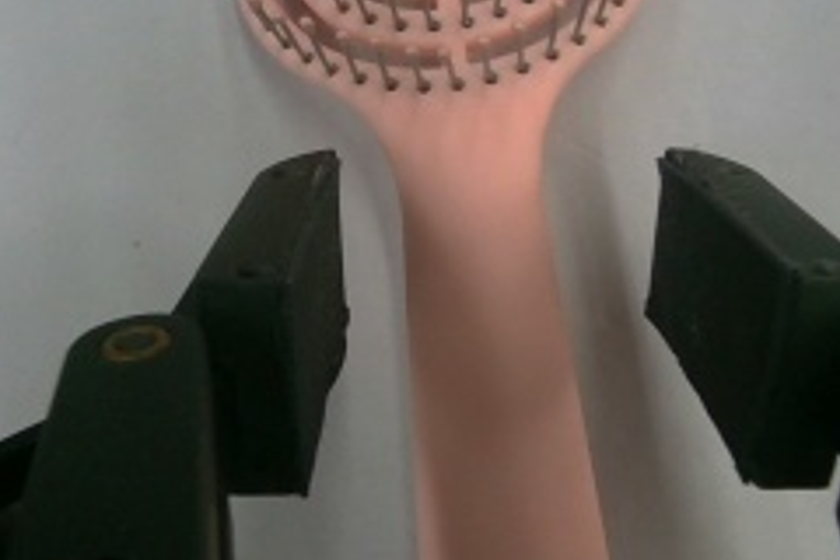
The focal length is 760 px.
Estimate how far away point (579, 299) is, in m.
0.126
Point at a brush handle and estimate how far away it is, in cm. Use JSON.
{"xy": [512, 547], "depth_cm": 9.6}
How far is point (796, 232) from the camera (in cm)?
7.8
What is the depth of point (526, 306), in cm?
10.1
